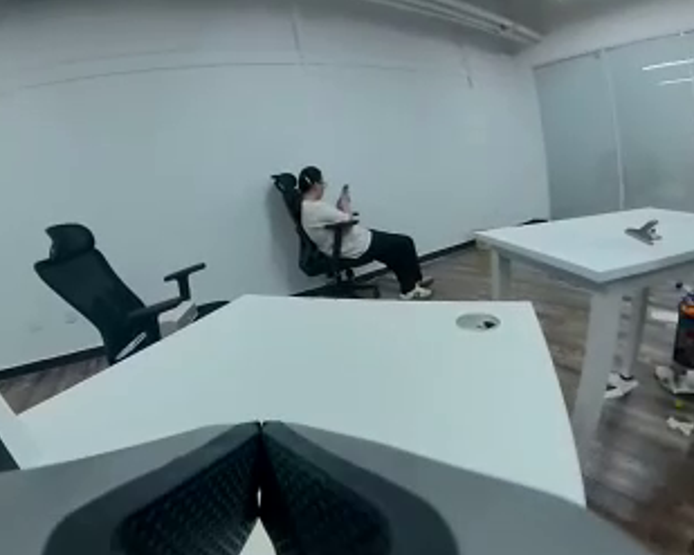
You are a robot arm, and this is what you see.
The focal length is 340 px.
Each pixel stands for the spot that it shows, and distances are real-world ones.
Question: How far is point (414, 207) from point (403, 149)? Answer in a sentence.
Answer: The actual distance between point (414, 207) and point (403, 149) is close to 60 cm.

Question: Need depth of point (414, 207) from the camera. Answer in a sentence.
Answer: From the look of it, point (414, 207) is 354 cm from the camera.

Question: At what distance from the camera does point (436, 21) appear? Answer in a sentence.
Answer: From the viewpoint of this photo, point (436, 21) is 355 cm away.

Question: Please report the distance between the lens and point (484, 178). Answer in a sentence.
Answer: In camera coordinates, point (484, 178) has a depth of 417 cm.

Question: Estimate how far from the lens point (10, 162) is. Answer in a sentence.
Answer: In camera coordinates, point (10, 162) has a depth of 148 cm.

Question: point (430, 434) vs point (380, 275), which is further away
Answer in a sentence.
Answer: Depth comparison of point (430, 434) and point (380, 275): the farther is point (380, 275).

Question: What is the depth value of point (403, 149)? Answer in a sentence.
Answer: The estimated depth of point (403, 149) from the camera is 337 cm.

